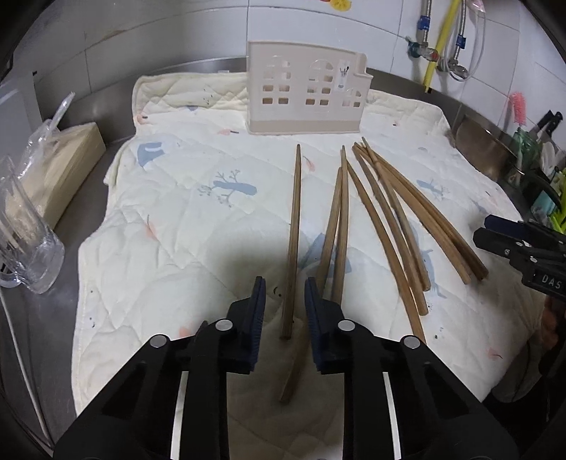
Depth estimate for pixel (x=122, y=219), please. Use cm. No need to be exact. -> Estimated at 17 centimetres.
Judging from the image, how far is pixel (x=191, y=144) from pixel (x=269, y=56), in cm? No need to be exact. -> Roughly 16 centimetres.
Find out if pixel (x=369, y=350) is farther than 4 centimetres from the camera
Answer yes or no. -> Yes.
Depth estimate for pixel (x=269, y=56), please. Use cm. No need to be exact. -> The camera is 21 centimetres from pixel (x=269, y=56).
